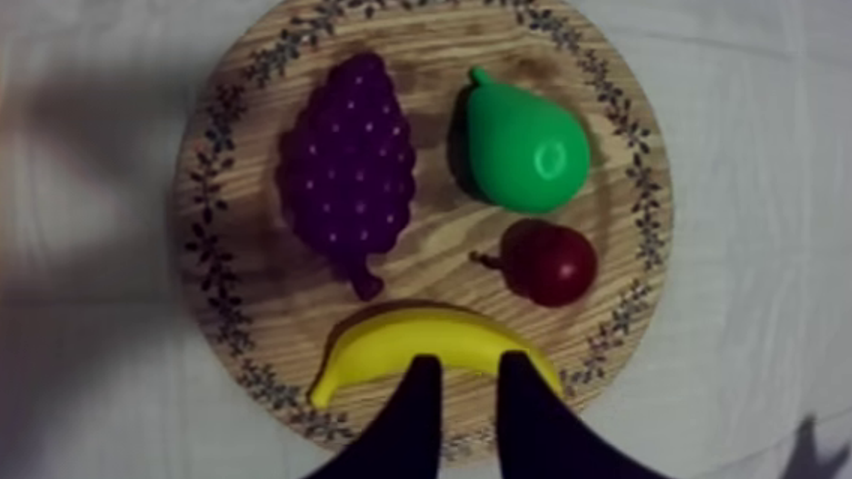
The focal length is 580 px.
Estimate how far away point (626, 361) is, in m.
0.391
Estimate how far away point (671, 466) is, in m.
0.417
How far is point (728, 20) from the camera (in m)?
0.429
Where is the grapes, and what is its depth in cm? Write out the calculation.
Position in the image: (347, 167)
Opposite edges: (345, 60), (345, 280)
Apparent size = 280 - 60 = 220 px
Physical size ≈ 12.8 cm
Depth = focal length × physical size / apparent size = 580 × 12.8 / 220 = 33.7 cm
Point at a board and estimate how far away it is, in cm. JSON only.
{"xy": [434, 263], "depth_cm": 36.7}
